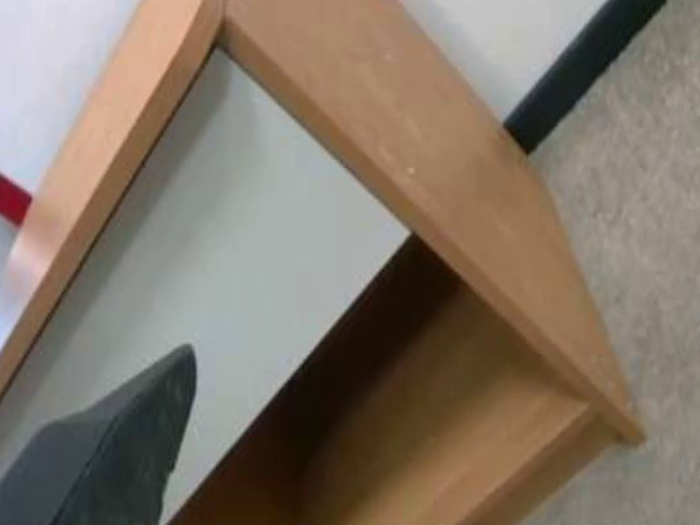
If I drew a straight line from the spot at pixel (117, 208) to the worktop seen at (388, 114), how long would it be? 18.4 centimetres.
I need to know if the worktop seen at (388, 114) is closer than 20 centimetres to the camera. Write 1 for yes and 0 for no. 0
The spot at pixel (692, 480) and the spot at pixel (278, 458): which of them is farther from the lens? The spot at pixel (278, 458).
In this picture, how far from the camera is the spot at pixel (296, 85)? 35.6 centimetres.
What's the z-distance of the spot at pixel (246, 281) from the camera? 42.3 centimetres.
Is the camera more than 140 centimetres away from the spot at pixel (210, 514)? Write 1 for yes and 0 for no. 0
